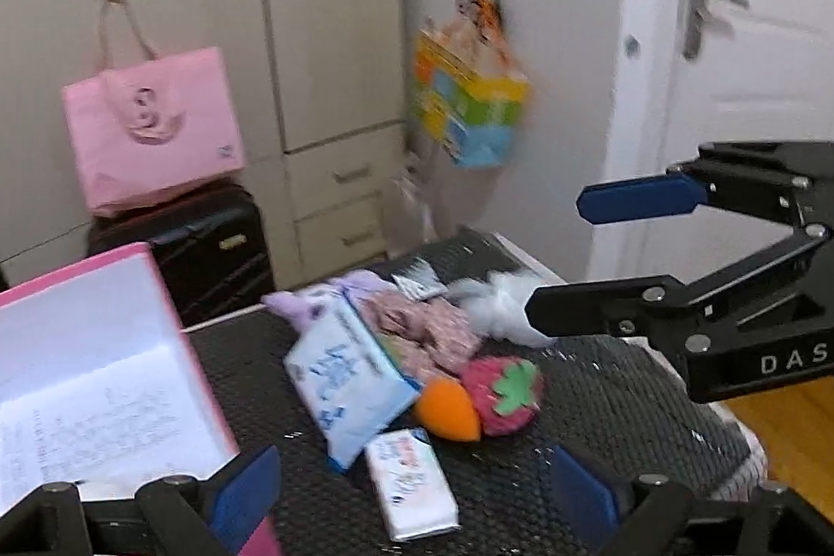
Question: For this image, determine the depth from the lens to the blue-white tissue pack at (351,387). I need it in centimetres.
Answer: 39.1 cm

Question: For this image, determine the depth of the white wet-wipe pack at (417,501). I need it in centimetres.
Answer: 33.8 cm

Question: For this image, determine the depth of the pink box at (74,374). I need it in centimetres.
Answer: 44.0 cm

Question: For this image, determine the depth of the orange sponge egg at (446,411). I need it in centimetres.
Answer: 38.8 cm

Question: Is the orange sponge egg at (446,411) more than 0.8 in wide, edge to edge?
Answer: yes

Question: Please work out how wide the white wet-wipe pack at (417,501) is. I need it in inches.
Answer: 1.7 in

